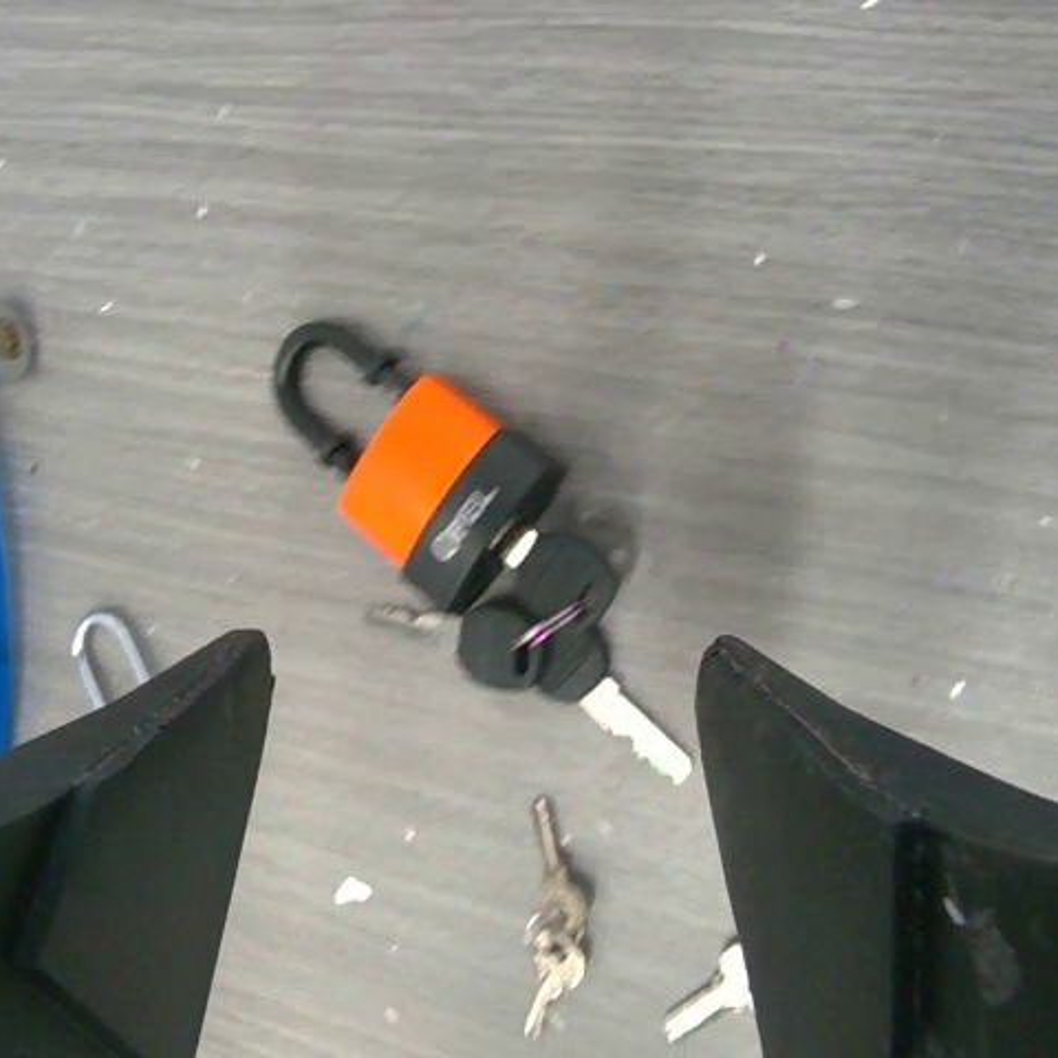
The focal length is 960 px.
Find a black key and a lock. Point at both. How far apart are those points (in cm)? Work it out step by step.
Black key: at (503, 666), depth ~ 24.0 cm
Lock: at (450, 479), depth ~ 22.8 cm
Difference across the image ~ 4.8 cm
Depth difference = 24.0 - 22.8 = 1.2 cm
Total distance = sqrt(difference across the image**2 + depth difference**2) = sqrt(4.8**2 + 1.2**2) = 4.9 cm
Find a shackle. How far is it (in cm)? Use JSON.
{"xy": [333, 446], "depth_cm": 25.4}
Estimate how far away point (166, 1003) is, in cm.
10.3
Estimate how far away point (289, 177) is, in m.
0.257
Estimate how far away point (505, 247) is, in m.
0.240
